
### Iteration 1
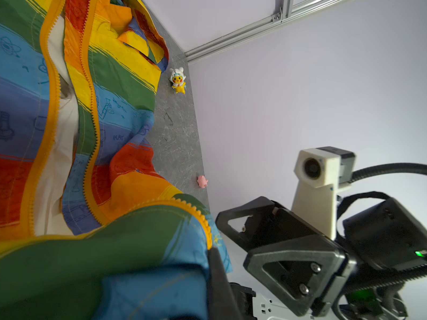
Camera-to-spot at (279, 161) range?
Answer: Somewhere near 69.3 centimetres.
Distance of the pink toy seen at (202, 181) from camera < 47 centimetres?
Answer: no
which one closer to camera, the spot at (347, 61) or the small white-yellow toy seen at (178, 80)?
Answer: The small white-yellow toy seen at (178, 80) is in front.
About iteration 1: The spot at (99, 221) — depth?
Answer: 19.8 centimetres or so.

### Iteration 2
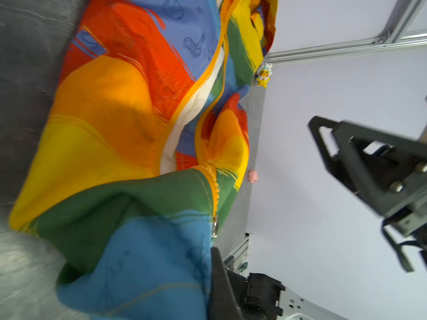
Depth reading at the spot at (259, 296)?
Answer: The camera is 39.7 centimetres from the spot at (259, 296).
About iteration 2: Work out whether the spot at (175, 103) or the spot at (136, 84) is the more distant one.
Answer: My answer is the spot at (175, 103).
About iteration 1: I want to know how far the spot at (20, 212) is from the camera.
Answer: I'd estimate 14.2 centimetres.
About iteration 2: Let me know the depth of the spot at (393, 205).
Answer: Approximately 15.4 centimetres.
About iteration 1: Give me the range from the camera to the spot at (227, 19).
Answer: Its depth is about 63.8 centimetres.
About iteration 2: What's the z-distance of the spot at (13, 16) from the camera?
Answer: Around 9.6 centimetres.
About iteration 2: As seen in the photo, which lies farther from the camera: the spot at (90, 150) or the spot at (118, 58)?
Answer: The spot at (118, 58).
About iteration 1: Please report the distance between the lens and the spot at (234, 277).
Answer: That's 75.1 centimetres.
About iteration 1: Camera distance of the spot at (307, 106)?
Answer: The spot at (307, 106) sits about 66.8 centimetres away.
